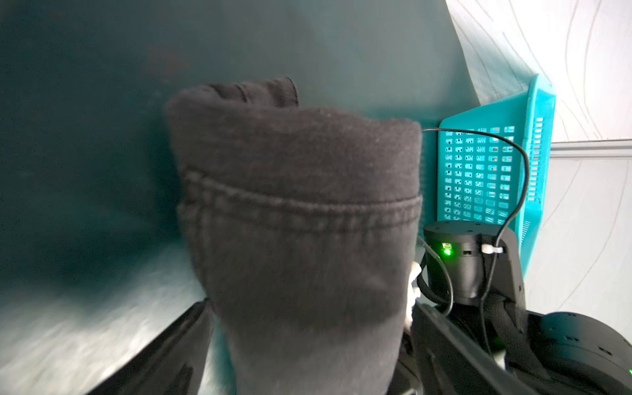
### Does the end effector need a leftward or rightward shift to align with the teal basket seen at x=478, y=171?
Right

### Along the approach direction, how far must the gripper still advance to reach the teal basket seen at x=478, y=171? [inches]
8.2 inches

